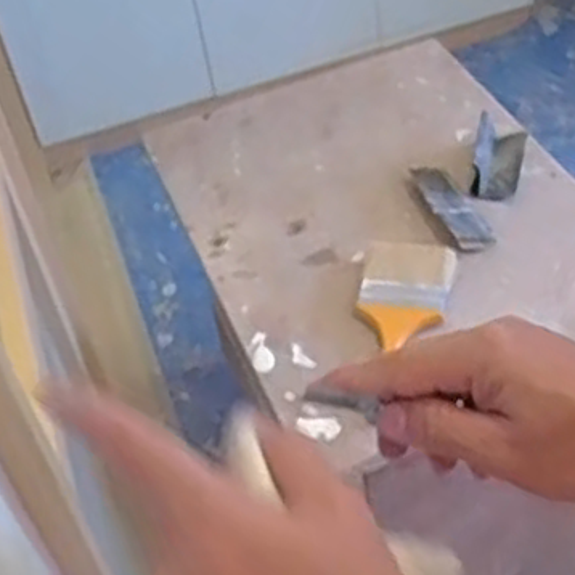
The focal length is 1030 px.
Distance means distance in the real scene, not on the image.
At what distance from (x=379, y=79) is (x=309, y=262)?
33.8cm

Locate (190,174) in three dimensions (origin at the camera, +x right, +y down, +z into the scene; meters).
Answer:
(-0.120, -0.141, 1.286)

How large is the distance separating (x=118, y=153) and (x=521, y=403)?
1953 mm

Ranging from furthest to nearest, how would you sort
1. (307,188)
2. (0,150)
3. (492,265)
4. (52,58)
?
(52,58) → (307,188) → (492,265) → (0,150)

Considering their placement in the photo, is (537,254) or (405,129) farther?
(405,129)

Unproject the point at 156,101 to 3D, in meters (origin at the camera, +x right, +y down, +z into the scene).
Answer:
(-0.285, -0.407, 2.257)

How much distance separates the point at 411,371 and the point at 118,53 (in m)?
1.85

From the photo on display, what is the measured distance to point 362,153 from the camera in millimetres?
1283

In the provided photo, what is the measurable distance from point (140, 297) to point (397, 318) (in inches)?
38.77

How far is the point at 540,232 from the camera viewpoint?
1.14m

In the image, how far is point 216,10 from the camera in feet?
7.15

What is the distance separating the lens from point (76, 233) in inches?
78.49

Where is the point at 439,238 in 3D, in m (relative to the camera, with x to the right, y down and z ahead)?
(0.169, -0.054, 1.135)

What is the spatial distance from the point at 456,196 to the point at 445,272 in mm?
128

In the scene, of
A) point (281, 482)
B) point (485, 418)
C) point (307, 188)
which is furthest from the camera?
point (307, 188)

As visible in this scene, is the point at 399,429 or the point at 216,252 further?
the point at 216,252

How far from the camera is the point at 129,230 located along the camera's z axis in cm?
212.1

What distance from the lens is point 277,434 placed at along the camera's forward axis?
41.6 cm

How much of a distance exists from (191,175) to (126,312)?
0.69m

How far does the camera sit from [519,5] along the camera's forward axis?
2.41 meters

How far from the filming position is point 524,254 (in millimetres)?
1118

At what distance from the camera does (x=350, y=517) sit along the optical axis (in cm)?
39.7

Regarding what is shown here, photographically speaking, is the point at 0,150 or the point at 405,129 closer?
the point at 0,150
